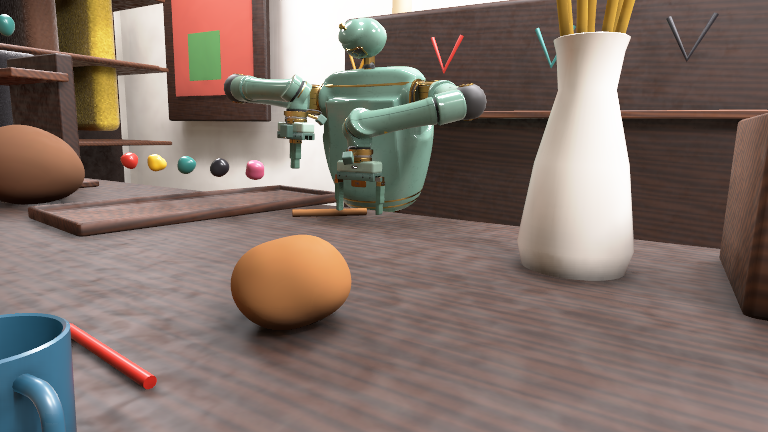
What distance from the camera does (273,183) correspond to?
4.34 m

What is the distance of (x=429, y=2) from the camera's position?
11.120ft

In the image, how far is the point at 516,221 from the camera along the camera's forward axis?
7.142ft

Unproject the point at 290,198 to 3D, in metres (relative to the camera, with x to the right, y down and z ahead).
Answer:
(-0.274, -0.051, 1.427)

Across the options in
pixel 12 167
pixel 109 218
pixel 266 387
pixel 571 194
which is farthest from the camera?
pixel 12 167

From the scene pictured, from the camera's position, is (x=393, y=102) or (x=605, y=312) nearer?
(x=605, y=312)

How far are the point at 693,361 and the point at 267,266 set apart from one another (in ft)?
1.48

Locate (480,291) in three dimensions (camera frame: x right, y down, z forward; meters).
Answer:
(0.140, 0.109, 0.707)

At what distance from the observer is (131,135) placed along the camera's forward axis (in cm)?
527.5

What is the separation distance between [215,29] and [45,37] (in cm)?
131.8

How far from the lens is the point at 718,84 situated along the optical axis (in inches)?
68.67

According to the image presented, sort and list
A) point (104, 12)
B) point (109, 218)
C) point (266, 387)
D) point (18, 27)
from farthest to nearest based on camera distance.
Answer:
point (104, 12) > point (18, 27) > point (109, 218) > point (266, 387)

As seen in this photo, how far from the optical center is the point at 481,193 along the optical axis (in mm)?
2241

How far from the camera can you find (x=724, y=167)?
5.801ft

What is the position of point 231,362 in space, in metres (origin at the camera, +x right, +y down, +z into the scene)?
(-0.148, 0.143, 0.474)

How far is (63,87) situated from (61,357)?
1814 mm

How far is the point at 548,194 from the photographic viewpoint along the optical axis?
0.79 metres

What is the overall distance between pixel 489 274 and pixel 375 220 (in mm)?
517

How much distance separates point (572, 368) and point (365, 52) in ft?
4.33

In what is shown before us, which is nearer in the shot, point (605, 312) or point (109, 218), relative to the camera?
point (605, 312)

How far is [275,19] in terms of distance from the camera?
408.3 centimetres

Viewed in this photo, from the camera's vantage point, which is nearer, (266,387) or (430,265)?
(266,387)

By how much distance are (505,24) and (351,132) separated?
123.0 cm
